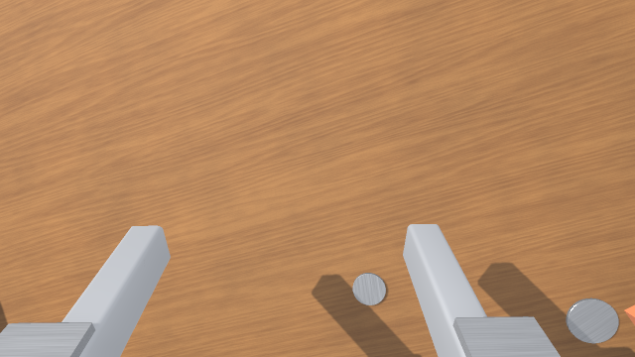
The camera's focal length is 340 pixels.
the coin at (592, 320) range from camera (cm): 19
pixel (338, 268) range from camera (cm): 21
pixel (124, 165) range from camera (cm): 23
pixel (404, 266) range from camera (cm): 21
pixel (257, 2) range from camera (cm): 21
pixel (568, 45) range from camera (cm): 18
